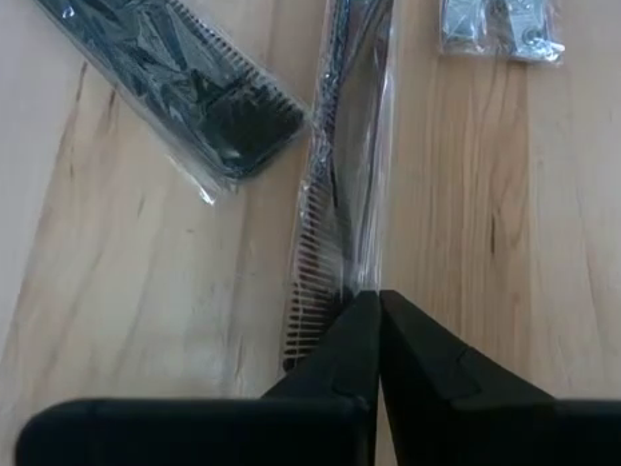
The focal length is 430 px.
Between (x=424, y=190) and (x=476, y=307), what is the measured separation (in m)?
0.03

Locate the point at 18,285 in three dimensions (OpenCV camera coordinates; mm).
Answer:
(-67, 12, 104)

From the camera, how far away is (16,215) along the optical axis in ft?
0.35

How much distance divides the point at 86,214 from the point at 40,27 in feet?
0.18

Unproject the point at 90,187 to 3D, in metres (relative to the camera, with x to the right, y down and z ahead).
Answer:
(-0.053, -0.011, 0.108)

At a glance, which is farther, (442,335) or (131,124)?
(131,124)

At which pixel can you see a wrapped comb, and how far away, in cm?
(343, 167), 10.6 cm

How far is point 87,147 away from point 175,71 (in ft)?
0.10

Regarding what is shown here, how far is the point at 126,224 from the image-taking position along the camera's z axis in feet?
0.35

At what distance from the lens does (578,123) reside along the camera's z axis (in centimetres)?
10.9

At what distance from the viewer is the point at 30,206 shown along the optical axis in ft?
0.35

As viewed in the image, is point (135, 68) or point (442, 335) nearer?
point (442, 335)

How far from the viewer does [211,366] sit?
98 millimetres

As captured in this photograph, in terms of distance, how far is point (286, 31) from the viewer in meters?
0.12

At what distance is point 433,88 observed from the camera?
0.11 m

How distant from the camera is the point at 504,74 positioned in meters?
0.11
